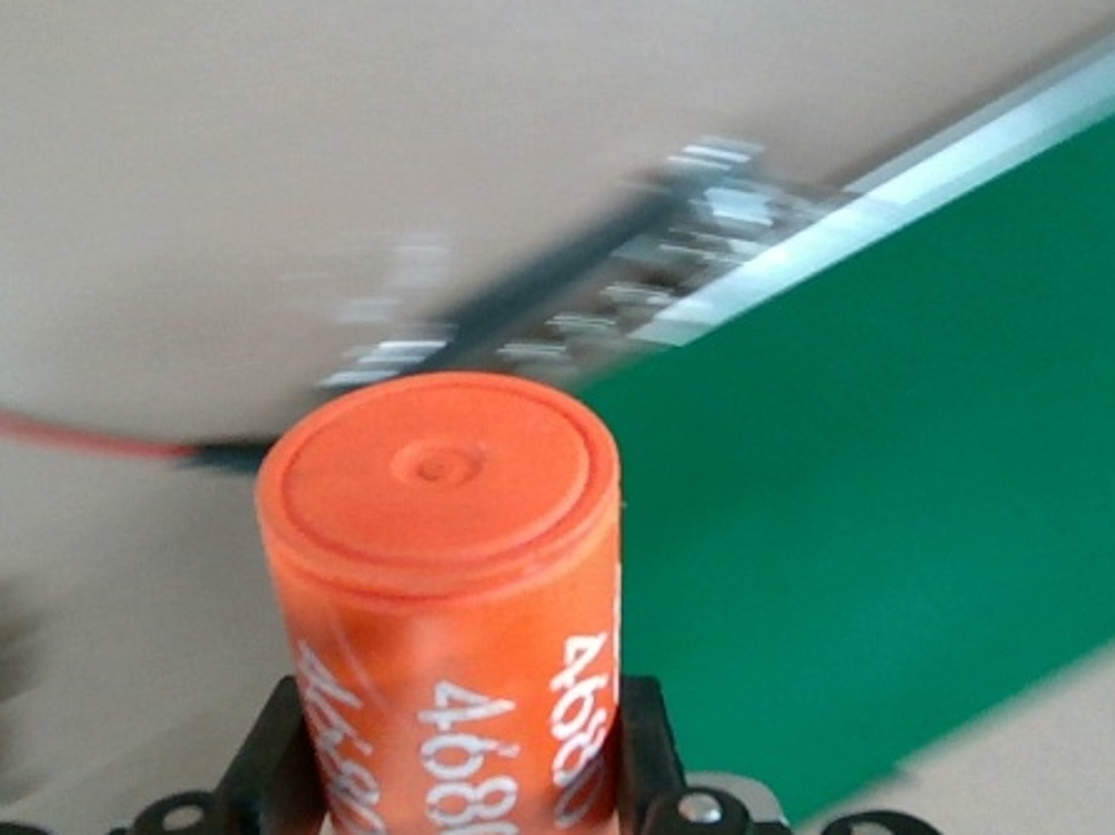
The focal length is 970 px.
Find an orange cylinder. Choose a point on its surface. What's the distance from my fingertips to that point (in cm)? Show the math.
Where the fingertips would meet: pixel (471, 727), depth ≈ 16.4 cm
Orange cylinder: pixel (437, 512), depth ≈ 11.9 cm
Forward = object depth - fingertip depth = 11.9 - 16.4 = -4.5 cm
Right of the fingertips ≈ -0.1 cm
Down from the fingertips ≈ -4.4 cm
Straight-line distance = √(forward² + right² + down²) = √((-4.5)² + (-0.1)² + (-4.4)²) = 6.3 cm
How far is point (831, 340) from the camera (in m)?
0.24
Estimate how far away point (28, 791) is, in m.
0.32
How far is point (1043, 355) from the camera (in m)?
0.25
